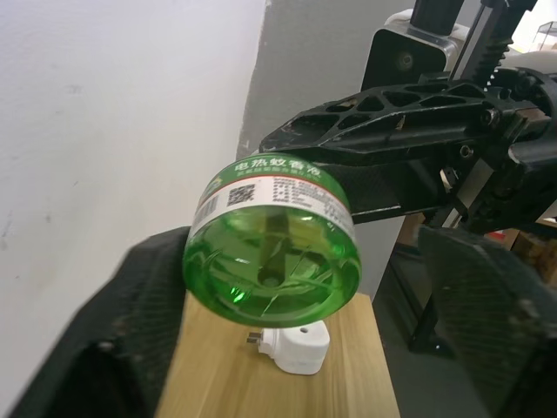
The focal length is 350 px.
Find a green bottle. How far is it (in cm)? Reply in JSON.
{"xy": [271, 260], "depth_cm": 8.5}
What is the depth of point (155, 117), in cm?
29.7
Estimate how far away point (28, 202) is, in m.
0.18
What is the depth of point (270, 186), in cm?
8.0
